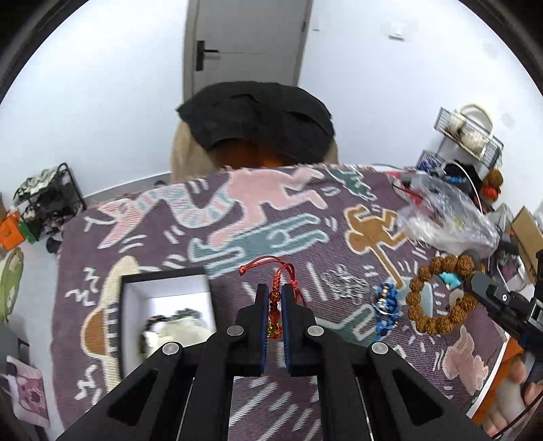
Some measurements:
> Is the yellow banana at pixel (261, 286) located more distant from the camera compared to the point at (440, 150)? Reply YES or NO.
I don't see a yellow banana.
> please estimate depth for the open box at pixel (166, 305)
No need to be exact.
About 228mm from the camera.
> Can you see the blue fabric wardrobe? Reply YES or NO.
NO
